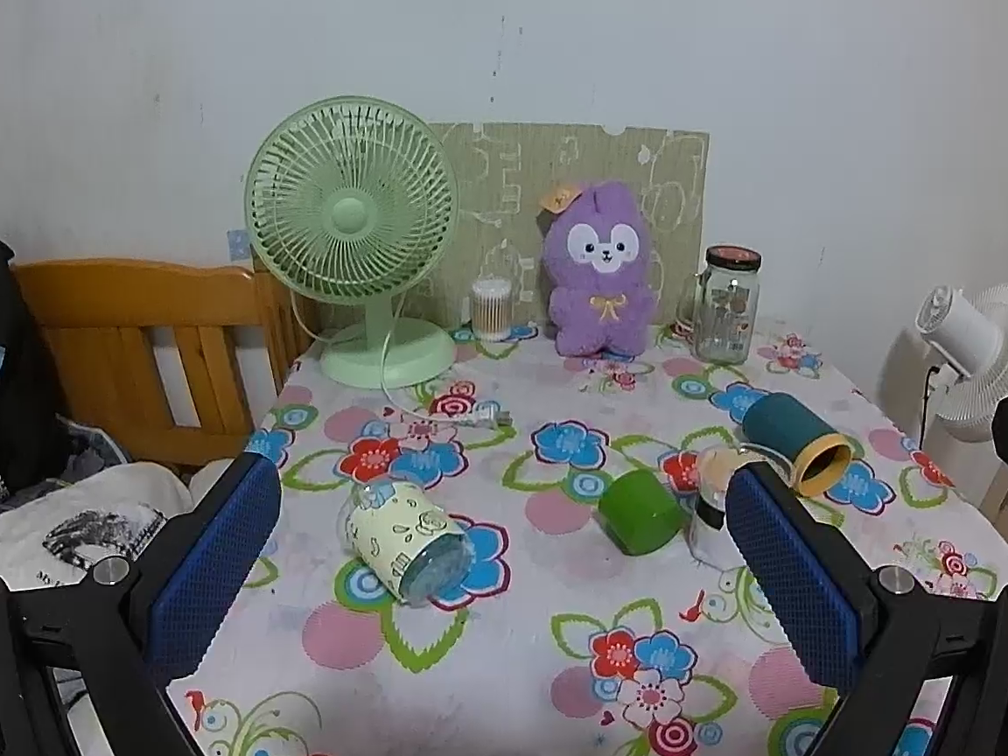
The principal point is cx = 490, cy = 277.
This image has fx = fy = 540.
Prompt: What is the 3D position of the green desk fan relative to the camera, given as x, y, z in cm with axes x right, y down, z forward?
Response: (-13.6, -6.2, 50.3)

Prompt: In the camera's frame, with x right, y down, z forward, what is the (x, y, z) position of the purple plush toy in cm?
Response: (12.3, -3.0, 65.3)

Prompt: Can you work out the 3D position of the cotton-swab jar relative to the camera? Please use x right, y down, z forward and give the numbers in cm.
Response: (-0.9, 0.8, 71.5)

